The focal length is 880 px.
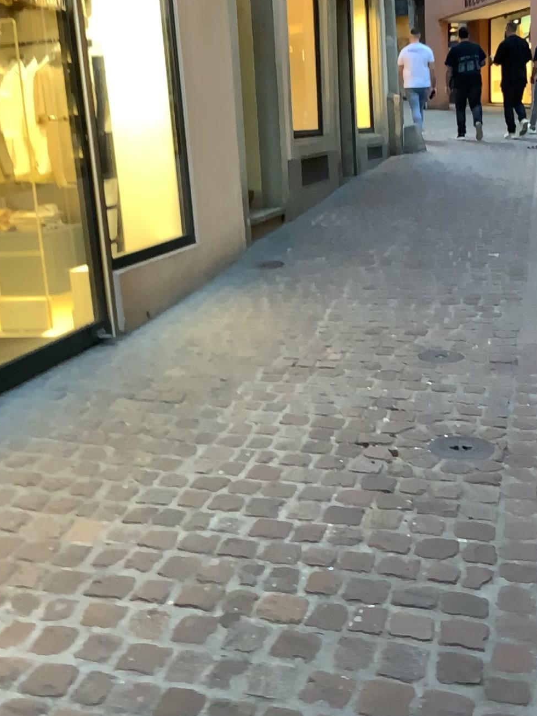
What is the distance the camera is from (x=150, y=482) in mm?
2637

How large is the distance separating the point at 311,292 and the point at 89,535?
265 centimetres

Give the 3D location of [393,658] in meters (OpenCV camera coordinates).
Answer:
(0.26, 0.61, 1.82)

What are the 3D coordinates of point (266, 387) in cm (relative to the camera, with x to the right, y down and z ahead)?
(-1, 11, 337)

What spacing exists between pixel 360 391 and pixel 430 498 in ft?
2.87

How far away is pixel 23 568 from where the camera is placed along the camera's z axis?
7.30 feet

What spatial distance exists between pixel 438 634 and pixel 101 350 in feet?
7.79

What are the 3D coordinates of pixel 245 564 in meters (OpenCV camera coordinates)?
(-0.06, 0.51, 2.20)

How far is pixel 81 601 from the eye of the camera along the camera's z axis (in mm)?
2079

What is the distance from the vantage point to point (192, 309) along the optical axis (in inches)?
180

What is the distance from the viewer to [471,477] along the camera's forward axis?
2.57 metres

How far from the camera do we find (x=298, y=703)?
67.3 inches

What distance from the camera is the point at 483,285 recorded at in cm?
475

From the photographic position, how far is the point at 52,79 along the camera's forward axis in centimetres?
390

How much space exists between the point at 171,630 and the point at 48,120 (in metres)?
2.71

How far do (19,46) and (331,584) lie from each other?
278 centimetres

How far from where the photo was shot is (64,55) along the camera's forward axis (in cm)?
395
